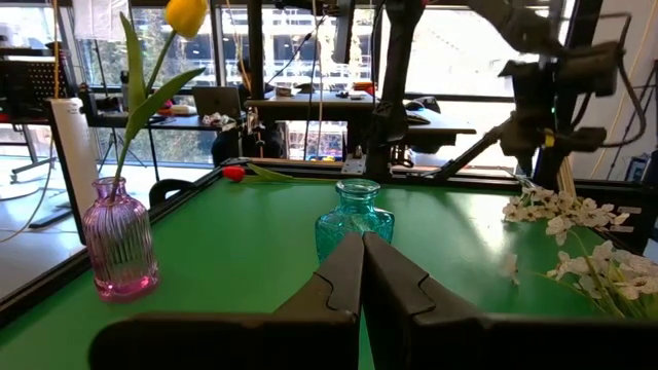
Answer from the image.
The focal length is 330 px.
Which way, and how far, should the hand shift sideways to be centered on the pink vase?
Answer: 0.234 m to the left
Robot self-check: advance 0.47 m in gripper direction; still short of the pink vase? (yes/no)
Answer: no
